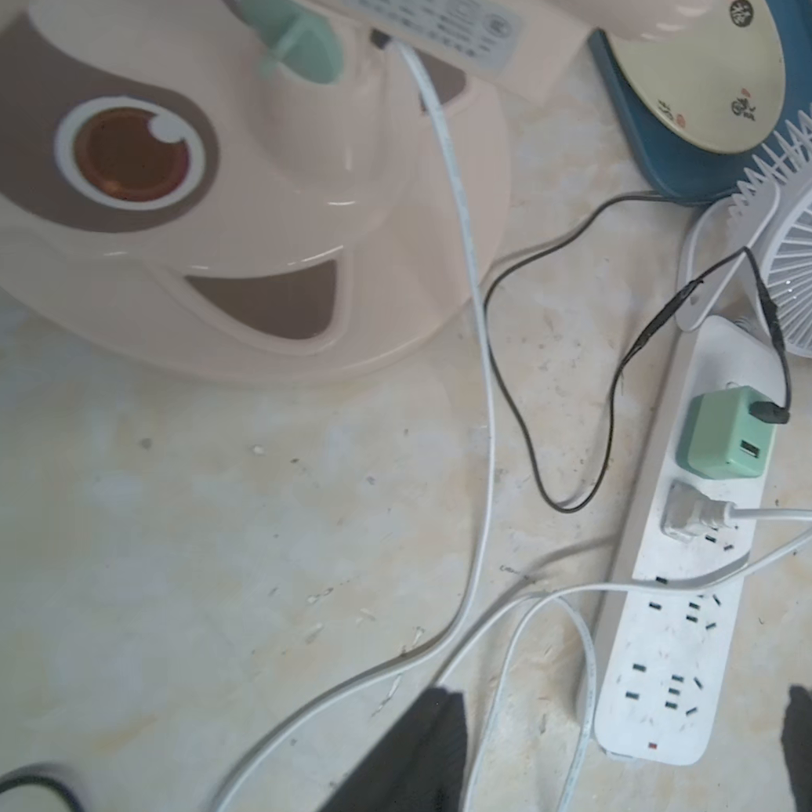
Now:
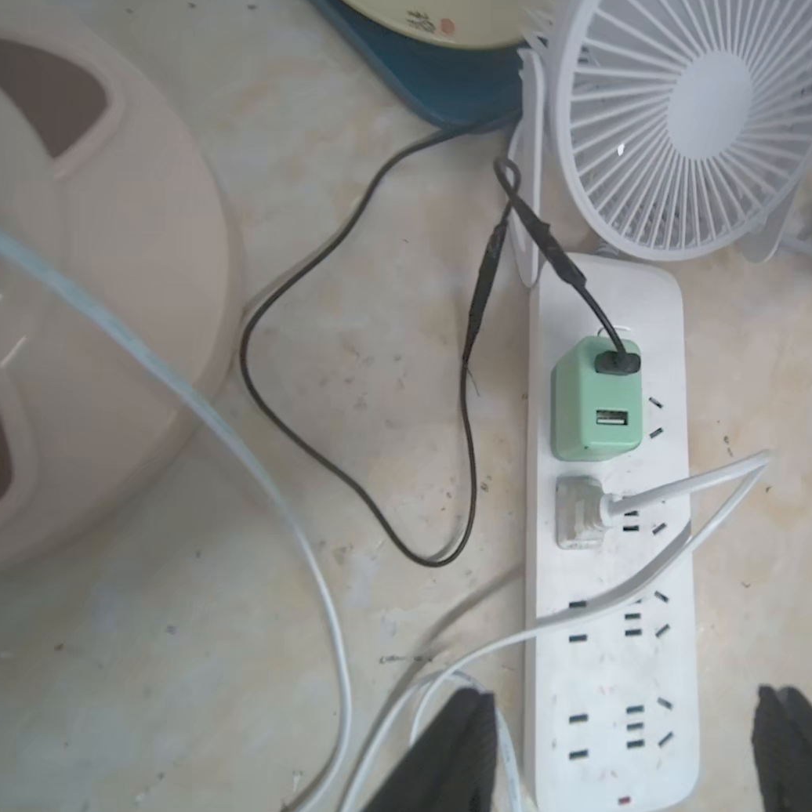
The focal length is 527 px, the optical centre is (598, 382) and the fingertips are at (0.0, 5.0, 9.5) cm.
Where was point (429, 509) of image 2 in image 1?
[566, 466]
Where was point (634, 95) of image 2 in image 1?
out of view
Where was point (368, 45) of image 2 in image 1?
[630, 113]
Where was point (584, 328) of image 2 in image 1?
[720, 376]
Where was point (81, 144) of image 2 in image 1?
[451, 105]
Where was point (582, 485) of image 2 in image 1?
[693, 491]
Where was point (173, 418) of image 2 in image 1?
[439, 325]
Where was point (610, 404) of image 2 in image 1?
[751, 439]
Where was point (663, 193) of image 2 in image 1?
out of view
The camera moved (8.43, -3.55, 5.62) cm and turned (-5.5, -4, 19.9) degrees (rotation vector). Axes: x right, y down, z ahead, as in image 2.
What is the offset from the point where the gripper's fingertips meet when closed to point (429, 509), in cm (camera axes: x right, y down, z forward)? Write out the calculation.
Same point in image 1: (566, 466)
Lens distortion: small
Corrected for the turn = (566, 466) rotated by (5.5, 4, -19.9) degrees = (624, 415)
Shift in x = 624 - 429 = 195 px
Pixels from centre = 624 - 598 = 26 px
Depth = (focal length * move right - pixels from centre * move ahead) / shift = (527 * 8.43 - 26 * 5.62) / 195 = (4442.61 - 146.12) / 195 = 4296.49 / 195 = 22.0 cm
Right of the camera ≈ -7.1 cm
Down from the camera ≈ 5.0 cm
From the fingertips = (right, down, depth) - fingertips = (-7.1, 5.0, 22.0) - (0.0, 5.0, 9.5) = (-7.1, 0.0, 12.5) cm
Between the fingers? no
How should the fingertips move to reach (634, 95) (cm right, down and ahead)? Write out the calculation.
Same point in image 1: out of view, so can't triangulate
Depth by eye ≈ 19.1 cm
Right of the camera ≈ 1.3 cm
Down from the camera ≈ -9.8 cm
From the fingertips = (right, down, depth) - fingertips = (1.3, -9.8, 19.1) - (0.0, 5.0, 9.5) = (1.3, -14.8, 9.6) cm
Between the fingers? no
